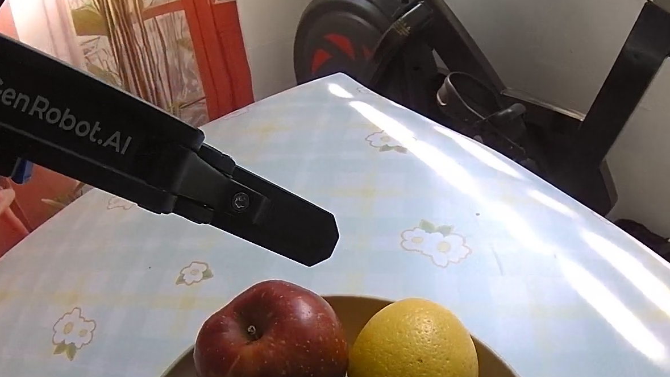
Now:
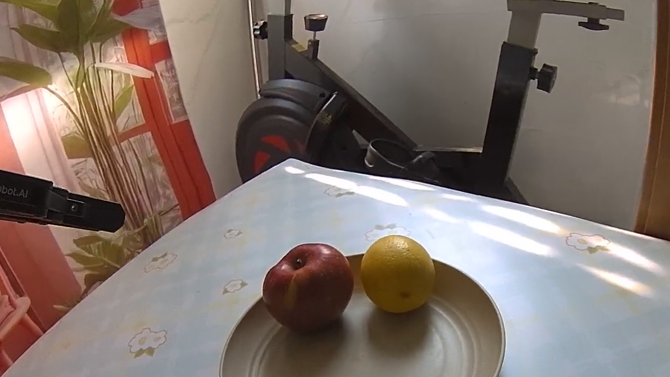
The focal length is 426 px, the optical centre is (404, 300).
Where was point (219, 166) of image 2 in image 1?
[268, 59]
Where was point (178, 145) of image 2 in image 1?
[216, 30]
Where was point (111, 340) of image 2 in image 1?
[41, 311]
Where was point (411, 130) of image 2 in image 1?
[501, 64]
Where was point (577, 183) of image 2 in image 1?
out of view
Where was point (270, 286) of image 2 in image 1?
[204, 358]
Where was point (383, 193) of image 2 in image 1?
[446, 161]
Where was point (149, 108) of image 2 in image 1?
out of view
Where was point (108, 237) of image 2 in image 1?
hidden
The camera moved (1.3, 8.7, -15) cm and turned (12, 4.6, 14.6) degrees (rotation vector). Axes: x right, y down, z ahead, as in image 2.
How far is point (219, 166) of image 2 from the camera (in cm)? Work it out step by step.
Same point in image 1: (268, 59)
Lens distortion: too large to triangulate
Depth: about 121.4 cm
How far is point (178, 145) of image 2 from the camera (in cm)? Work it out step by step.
Same point in image 1: (216, 30)
Lens distortion: too large to triangulate
Depth: about 77.9 cm
